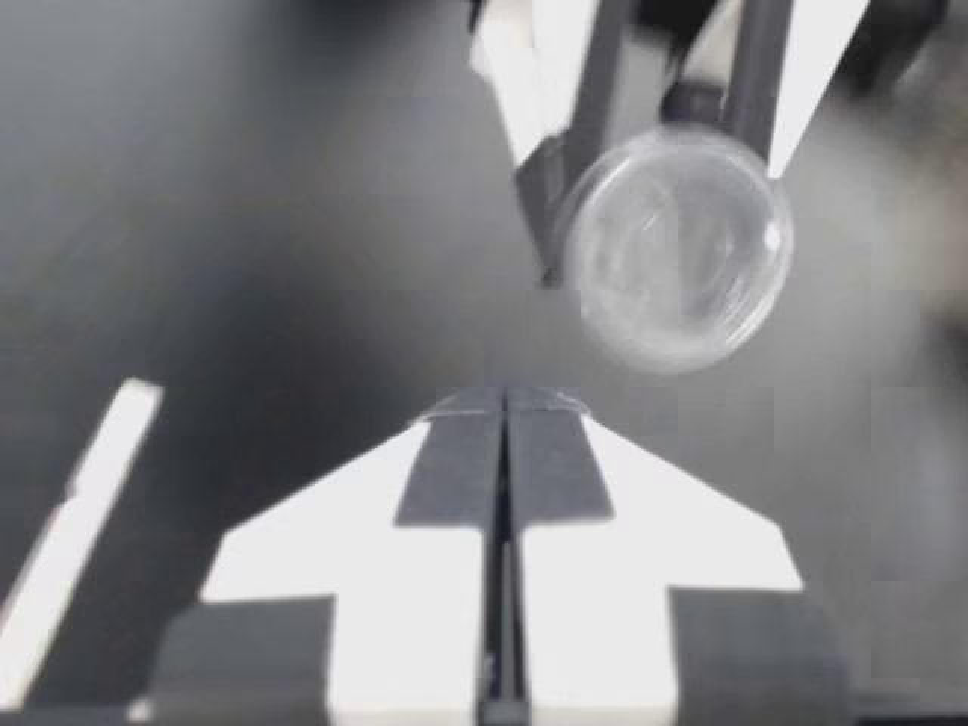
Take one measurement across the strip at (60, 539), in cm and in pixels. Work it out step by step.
Real span ≈ 1.1 cm
Endpoints: (41, 531), (89, 553)
Span in pixels = √((89 − 41)² + (553 − 531)²) = 53 px
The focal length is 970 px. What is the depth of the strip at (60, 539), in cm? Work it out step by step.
Distance from the camera = focal length × real span / span in pixels = 970 × 1.1 / 53 = 20.1 cm
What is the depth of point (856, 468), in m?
0.38
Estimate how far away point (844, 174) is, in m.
0.52
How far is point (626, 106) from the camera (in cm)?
43.8
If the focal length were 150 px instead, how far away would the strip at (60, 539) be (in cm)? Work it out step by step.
Distance from the camera = focal length × real span / span in pixels = 150 × 1.1 / 53 = 3.1 cm
